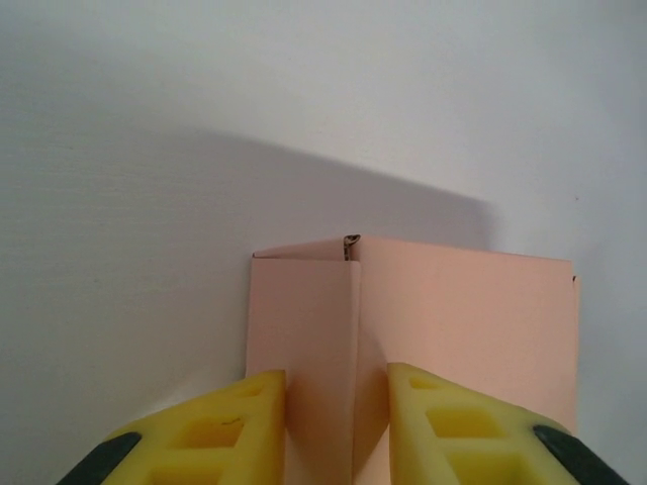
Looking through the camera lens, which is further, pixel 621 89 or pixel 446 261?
pixel 621 89

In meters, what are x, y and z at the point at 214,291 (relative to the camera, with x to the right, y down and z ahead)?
(-0.029, 0.013, 0.107)

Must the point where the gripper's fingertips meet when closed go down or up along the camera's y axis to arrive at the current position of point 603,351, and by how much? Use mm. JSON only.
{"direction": "down", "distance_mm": 67}

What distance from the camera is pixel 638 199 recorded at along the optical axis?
1.511ft

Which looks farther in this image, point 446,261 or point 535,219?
point 535,219

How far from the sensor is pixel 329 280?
0.086 metres

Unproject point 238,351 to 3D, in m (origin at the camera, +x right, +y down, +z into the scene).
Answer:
(-0.023, 0.031, 0.112)

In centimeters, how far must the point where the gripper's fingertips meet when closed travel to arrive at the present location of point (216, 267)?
4.3

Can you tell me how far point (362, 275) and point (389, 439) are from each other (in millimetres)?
35

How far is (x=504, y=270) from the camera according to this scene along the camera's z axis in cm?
12.5

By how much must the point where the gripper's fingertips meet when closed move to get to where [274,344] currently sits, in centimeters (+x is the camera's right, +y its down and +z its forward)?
(-1.3, -1.0, 0.5)

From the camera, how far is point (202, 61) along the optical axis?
0.340 feet

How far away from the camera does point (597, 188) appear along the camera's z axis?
13.70 inches

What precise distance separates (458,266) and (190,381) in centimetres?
7.8

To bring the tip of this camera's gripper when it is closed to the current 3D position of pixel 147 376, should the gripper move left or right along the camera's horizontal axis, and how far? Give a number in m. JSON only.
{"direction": "left", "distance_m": 0.044}

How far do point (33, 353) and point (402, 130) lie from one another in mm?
140

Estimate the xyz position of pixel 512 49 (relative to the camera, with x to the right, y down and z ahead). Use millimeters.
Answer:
(112, -113, 229)

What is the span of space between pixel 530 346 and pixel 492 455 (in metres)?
0.090

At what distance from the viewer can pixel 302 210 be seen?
4.99 inches

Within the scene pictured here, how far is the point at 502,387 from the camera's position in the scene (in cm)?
12.3

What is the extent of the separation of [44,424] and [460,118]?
19.3 cm

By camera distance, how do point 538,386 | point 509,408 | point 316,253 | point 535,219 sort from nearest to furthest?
point 509,408 → point 316,253 → point 538,386 → point 535,219

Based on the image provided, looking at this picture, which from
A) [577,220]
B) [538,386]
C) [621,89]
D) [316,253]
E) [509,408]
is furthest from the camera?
[621,89]

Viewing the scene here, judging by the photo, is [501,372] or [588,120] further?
[588,120]

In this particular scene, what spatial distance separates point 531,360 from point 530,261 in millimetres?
34

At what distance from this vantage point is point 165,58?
3.83 inches

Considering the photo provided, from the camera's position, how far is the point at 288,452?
0.087m
